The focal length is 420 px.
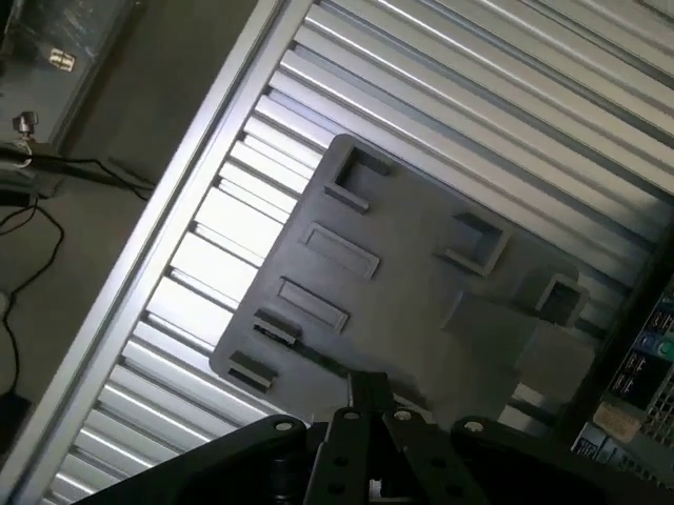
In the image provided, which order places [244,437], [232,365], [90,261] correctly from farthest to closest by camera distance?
1. [90,261]
2. [232,365]
3. [244,437]

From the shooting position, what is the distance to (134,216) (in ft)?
3.880

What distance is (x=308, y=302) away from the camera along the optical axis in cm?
30.5

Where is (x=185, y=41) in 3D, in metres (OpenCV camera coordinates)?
(-0.418, -0.600, 1.141)

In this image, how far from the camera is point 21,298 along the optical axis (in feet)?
3.916

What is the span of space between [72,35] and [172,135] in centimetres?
32.4

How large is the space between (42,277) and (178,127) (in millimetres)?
591

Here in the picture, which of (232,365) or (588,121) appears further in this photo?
(588,121)

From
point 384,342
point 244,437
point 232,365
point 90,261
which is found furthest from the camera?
point 90,261

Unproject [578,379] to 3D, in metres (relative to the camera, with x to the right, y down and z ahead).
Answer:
(0.105, 0.053, 0.178)

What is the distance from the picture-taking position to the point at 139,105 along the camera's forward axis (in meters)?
1.144

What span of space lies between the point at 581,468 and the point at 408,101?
288 millimetres

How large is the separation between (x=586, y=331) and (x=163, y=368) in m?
0.333

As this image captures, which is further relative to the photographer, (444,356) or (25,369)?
(25,369)

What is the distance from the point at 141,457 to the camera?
0.324 metres

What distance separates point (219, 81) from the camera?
316 millimetres

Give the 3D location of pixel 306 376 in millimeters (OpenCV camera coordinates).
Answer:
(-22, 90, 314)

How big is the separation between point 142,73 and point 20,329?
82.1 cm

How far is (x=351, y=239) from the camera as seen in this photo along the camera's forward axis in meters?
0.312

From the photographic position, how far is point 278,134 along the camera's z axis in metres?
0.320

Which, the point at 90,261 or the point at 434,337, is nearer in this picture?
the point at 434,337

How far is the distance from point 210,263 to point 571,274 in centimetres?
28.0

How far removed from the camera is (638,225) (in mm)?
322
